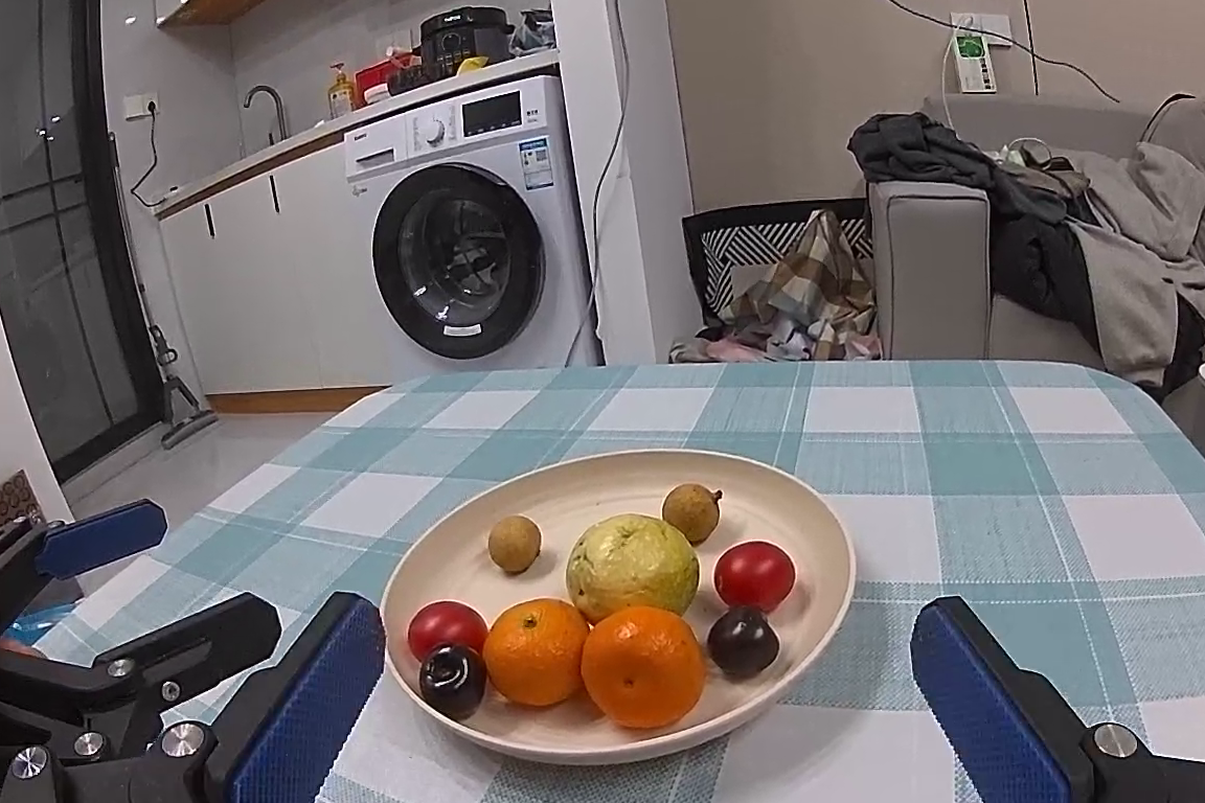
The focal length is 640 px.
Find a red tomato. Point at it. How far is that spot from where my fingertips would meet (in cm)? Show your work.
Where the fingertips would meet: pixel (655, 600), depth ~ 12.9 cm
Red tomato: pixel (754, 573), depth ~ 24.2 cm
Forward = object depth - fingertip depth = 24.2 - 12.9 = 11.3 cm
Right of the fingertips ~ 4.0 cm
Down from the fingertips ~ 2.1 cm
Straight-line distance = sqrt(forward**2 + right**2 + down**2) = sqrt(11.3**2 + 4.0**2 + 2.1**2) = 12.2 cm
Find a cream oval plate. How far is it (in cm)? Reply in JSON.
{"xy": [766, 503], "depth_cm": 31.1}
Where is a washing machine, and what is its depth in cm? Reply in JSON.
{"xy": [463, 191], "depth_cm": 184.6}
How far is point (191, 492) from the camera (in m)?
1.782
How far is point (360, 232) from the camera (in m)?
2.012
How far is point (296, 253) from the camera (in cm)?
212.0
